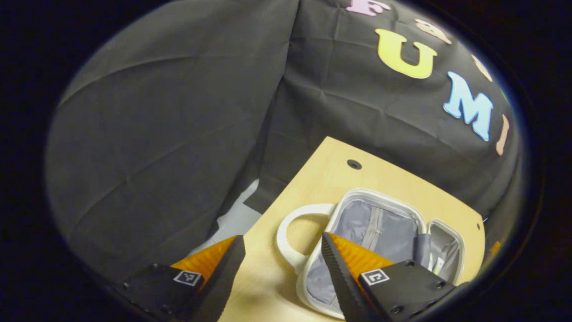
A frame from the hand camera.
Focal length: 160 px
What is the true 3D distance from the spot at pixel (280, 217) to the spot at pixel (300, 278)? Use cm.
16.2 centimetres
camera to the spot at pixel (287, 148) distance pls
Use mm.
1201 millimetres
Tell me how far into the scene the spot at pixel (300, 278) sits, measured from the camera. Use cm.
17.4 centimetres
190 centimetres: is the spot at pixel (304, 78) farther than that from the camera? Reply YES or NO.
NO
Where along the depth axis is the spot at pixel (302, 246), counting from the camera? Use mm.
266 millimetres
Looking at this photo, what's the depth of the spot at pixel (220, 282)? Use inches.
2.4 inches
